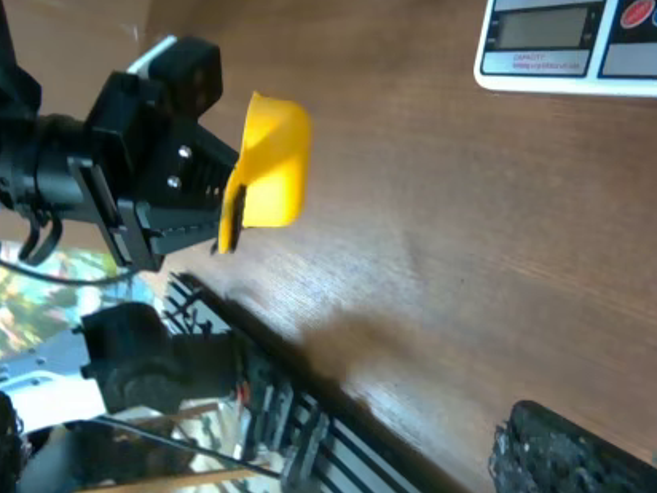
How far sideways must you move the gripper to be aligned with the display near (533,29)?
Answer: right 0.154 meters
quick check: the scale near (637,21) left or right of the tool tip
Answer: right
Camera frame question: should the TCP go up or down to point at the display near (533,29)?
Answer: up
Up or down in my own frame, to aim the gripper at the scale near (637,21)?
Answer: up
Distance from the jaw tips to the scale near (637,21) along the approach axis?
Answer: roughly 0.205 meters
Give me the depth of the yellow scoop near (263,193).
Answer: roughly 0.236 meters
